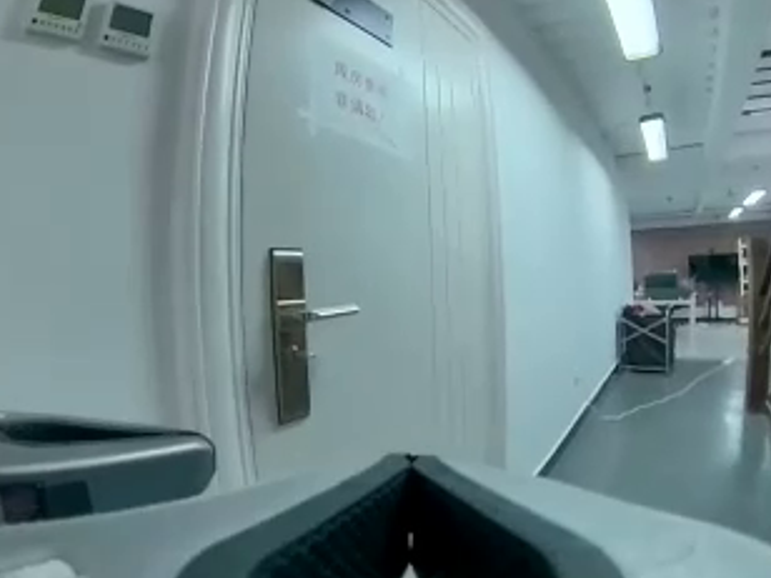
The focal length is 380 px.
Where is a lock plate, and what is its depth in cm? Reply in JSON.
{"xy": [289, 336], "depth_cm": 67.7}
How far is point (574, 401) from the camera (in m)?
2.218
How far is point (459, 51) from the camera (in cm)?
124.4
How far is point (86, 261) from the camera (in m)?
0.422
